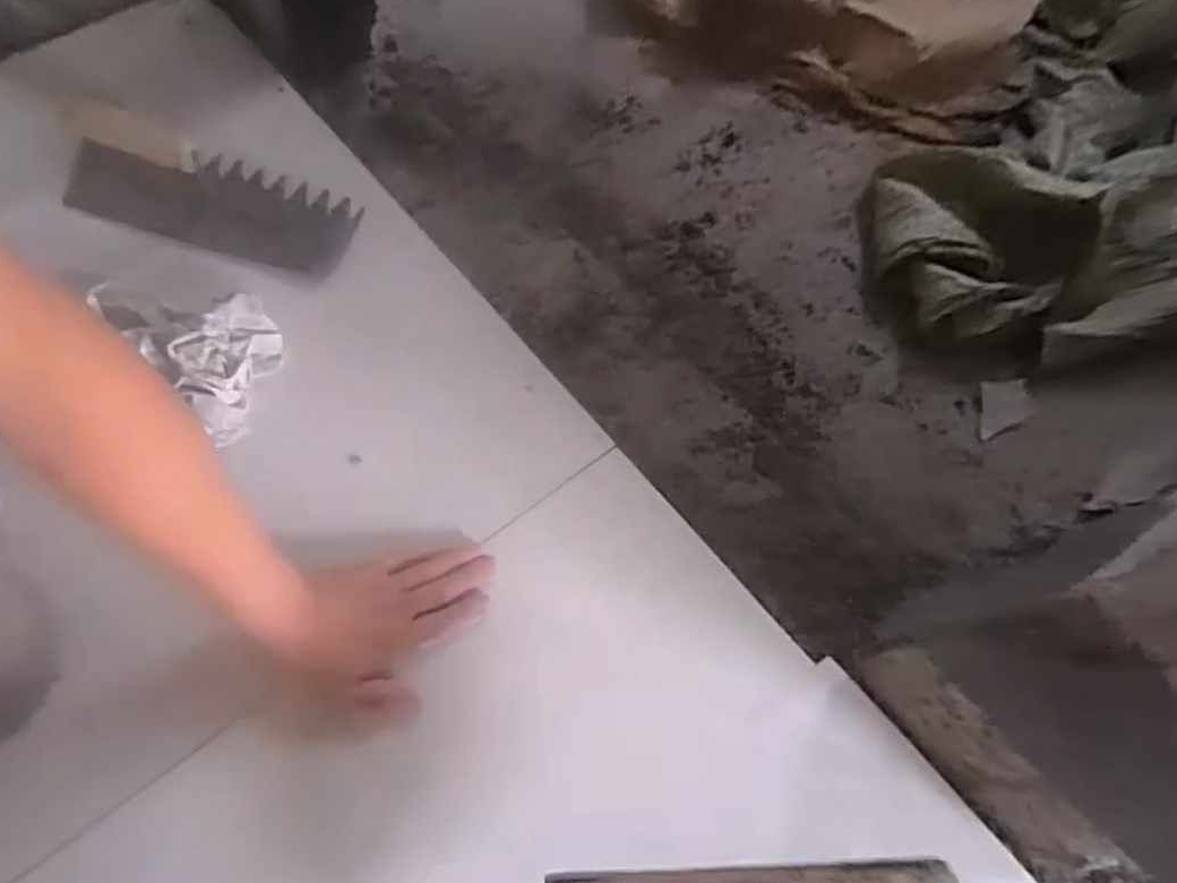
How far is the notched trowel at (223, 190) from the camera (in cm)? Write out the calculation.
Opposite edges: (66, 116), (357, 229)
Actual span ≈ 29.0 cm
Span in the image = sqrt((357 - 66)^2 + (229 - 116)^2) = 312 px
Focal length ≈ 690 px
Distance from the camera = focal length * actual span / span in the image = 690 * 29.0 / 312 = 64.1 cm
